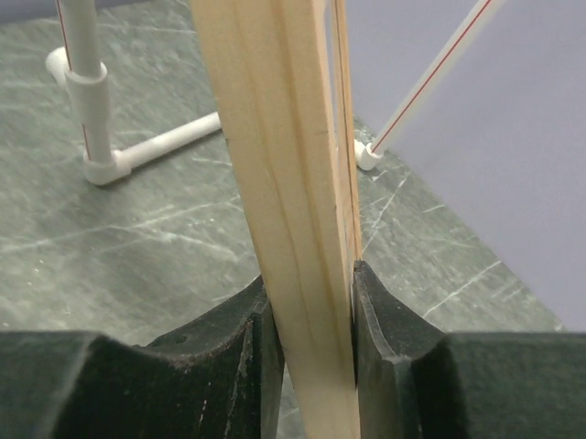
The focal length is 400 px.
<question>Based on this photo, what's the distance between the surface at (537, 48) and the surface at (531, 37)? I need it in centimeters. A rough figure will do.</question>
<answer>approx. 2 centimeters</answer>
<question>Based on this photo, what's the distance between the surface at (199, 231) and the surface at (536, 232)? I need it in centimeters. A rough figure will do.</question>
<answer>approx. 55 centimeters</answer>
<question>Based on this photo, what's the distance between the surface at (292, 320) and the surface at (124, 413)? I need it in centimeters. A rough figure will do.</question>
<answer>approx. 7 centimeters</answer>
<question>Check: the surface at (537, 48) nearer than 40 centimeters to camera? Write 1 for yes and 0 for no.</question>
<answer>0</answer>
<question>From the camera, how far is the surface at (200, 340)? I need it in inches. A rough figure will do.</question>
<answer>approx. 3 inches</answer>
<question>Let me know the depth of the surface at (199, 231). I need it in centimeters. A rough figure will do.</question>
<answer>approx. 54 centimeters</answer>
